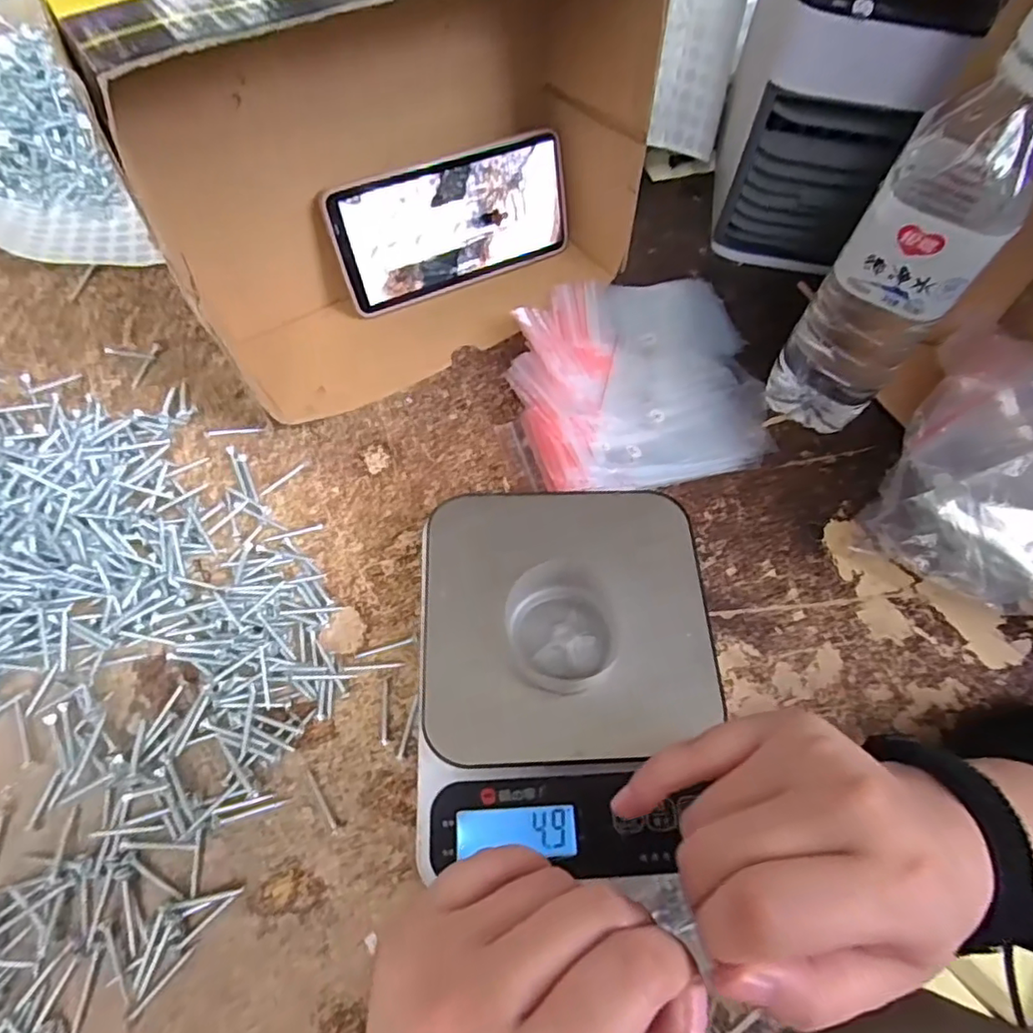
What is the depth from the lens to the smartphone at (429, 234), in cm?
40.9
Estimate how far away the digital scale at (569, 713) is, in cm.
30.1
